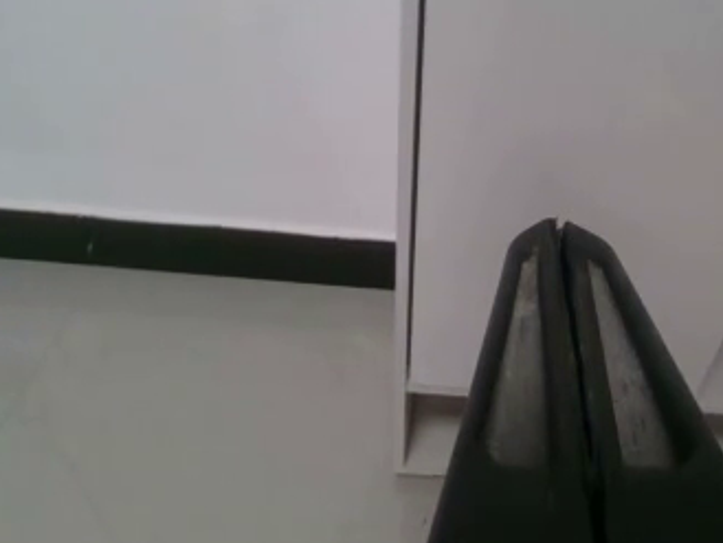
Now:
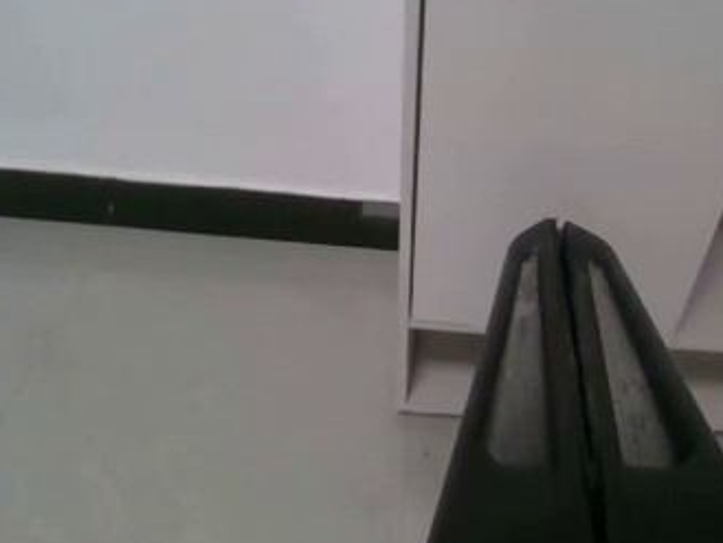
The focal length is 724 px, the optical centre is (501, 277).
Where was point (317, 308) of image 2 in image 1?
[309, 357]
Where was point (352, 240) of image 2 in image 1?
[348, 280]
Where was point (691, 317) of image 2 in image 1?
[715, 371]
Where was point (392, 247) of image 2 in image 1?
[389, 283]
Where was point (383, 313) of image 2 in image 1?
[379, 360]
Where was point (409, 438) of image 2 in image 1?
[407, 502]
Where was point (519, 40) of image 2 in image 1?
[529, 96]
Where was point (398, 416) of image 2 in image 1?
[395, 479]
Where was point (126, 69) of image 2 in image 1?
[103, 103]
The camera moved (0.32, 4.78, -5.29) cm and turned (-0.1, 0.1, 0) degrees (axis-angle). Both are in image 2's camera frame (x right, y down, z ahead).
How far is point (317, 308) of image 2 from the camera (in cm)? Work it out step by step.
Same point in image 1: (309, 357)
Lens distortion: small
With the camera's turn undone = (309, 357) rotated by (0.1, -0.1, 0) degrees = (308, 356)
Shift in y = 356 - 308 = 48 px
Pixels from centre = 356 - 277 = 79 px
Depth = (focal length * move down - pixels from centre * move ahead) / shift = (724 * 4.78 - 79 * (-5.29)) / 48 = (3460.72 - (-417.91)) / 48 = 3878.63 / 48 = 80.8 cm
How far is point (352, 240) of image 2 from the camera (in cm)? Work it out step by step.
Same point in image 1: (348, 280)
Lens distortion: small
With the camera's turn undone = (348, 280) rotated by (0.1, -0.1, 0) degrees = (347, 279)
Shift in y = 279 - 240 = 39 px
Pixels from centre = 279 - 277 = 2 px
Depth = (focal length * move down - pixels from centre * move ahead) / shift = (724 * 4.78 - 2 * (-5.29)) / 39 = (3460.72 - (-10.58)) / 39 = 3471.3 / 39 = 89.0 cm
